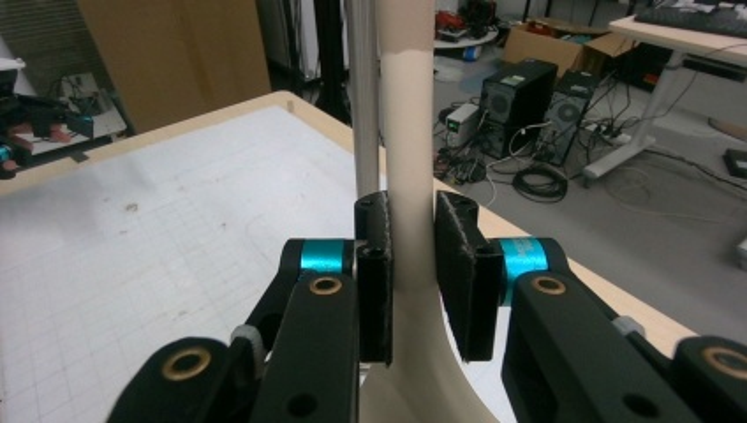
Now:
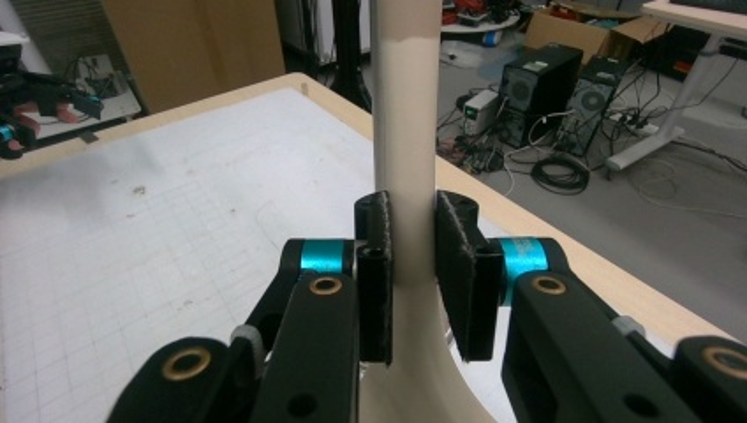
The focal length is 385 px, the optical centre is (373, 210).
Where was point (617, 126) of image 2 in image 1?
[593, 136]
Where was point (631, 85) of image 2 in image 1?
[604, 97]
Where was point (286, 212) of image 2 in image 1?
[275, 225]
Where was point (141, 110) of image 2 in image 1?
[127, 127]
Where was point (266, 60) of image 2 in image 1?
[252, 79]
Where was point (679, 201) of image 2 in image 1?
[652, 207]
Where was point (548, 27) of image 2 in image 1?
[525, 42]
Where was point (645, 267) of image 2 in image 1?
[623, 270]
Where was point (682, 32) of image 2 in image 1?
[649, 48]
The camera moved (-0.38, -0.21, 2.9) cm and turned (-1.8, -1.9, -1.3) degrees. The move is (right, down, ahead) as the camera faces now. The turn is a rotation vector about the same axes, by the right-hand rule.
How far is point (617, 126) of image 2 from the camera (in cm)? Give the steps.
Same point in image 1: (593, 136)
Lens distortion: small
With the camera's turn undone = (593, 136) rotated by (1.8, 1.9, 1.3) degrees = (614, 127)
Shift in x = 614 − 617 = -3 px, too small to triangulate
Estimated depth ≈ 186.2 cm
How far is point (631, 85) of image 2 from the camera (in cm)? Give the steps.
Same point in image 1: (604, 97)
Lens distortion: small
With the camera's turn undone = (604, 97) rotated by (1.8, 1.9, 1.3) degrees = (627, 87)
Shift in x = 627 − 631 = -4 px, too small to triangulate
Estimated depth ≈ 221.5 cm
